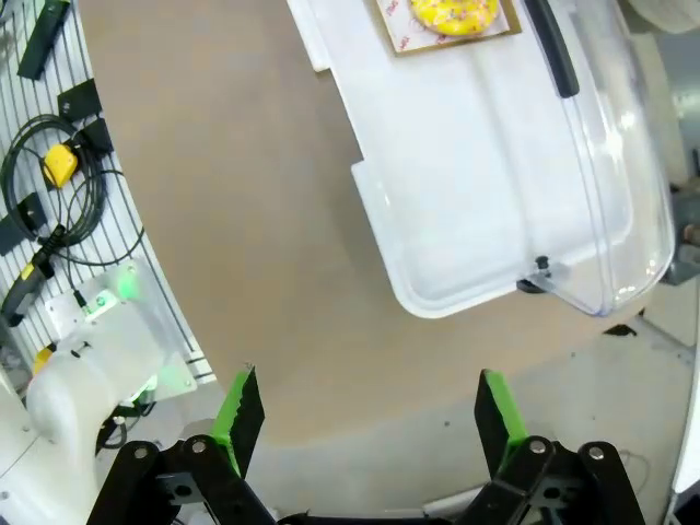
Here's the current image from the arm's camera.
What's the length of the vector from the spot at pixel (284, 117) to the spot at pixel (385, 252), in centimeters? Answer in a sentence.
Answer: The spot at pixel (284, 117) and the spot at pixel (385, 252) sit about 17.5 centimeters from each other.
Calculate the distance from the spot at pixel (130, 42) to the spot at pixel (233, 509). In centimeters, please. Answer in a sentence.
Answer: Taking depth into account, the spot at pixel (130, 42) and the spot at pixel (233, 509) are 47.9 centimeters apart.
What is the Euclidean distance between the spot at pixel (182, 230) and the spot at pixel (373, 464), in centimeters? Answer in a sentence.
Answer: The spot at pixel (182, 230) and the spot at pixel (373, 464) are 130.0 centimeters apart.
